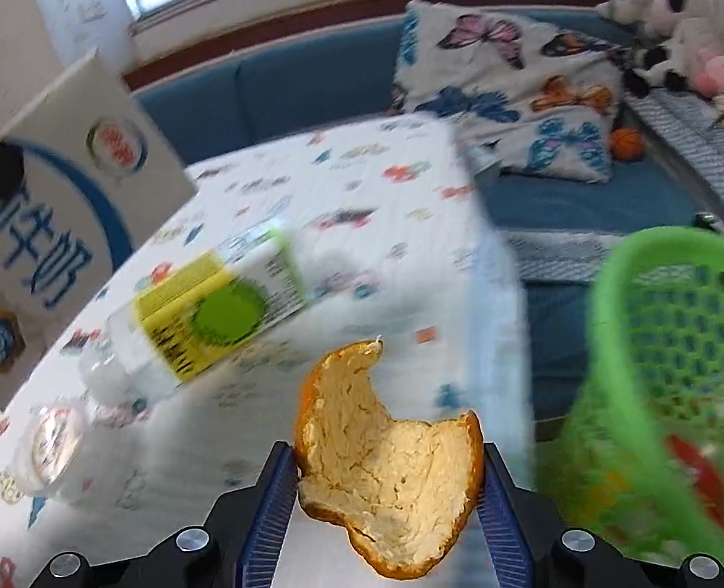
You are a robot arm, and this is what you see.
Q: Depth reading at the milk carton at 40,235? Reply in plain English.
A: Around 11.1 centimeters.
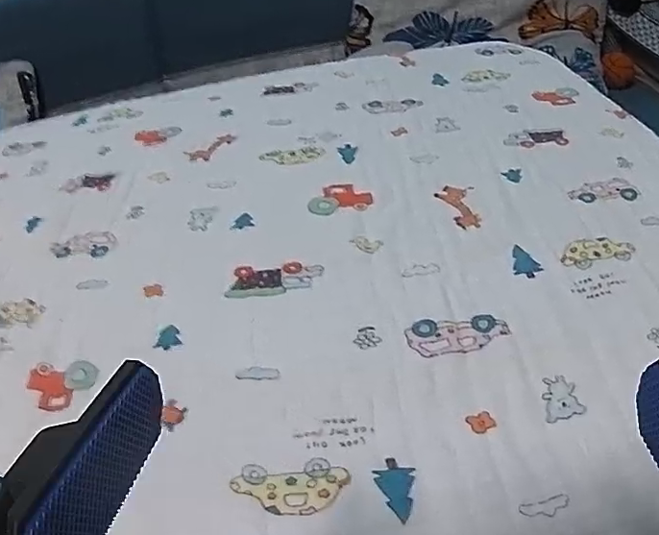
Q: Depth reading at the cartoon-print cloth at 302,267? Reply in plain English.
A: Around 35.5 centimeters.
